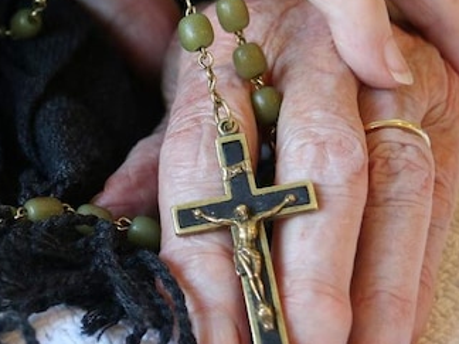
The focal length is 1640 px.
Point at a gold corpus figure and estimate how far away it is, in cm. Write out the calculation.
Location: (250, 252)
Edge pixels: (240, 204), (267, 330)
Size in the image = sqrt((267 - 240)^2 + (330 - 204)^2) = 129 px
Physical size ≈ 2.7 cm
Depth = focal length * physical size / size in the image = 1640 * 2.7 / 129 = 34.3 cm
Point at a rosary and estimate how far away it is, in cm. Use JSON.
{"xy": [194, 36], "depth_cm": 37.9}
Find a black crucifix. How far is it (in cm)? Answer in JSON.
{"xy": [252, 247], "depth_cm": 34.1}
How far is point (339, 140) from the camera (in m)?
0.361
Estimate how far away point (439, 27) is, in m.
0.412
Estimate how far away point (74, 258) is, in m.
0.342
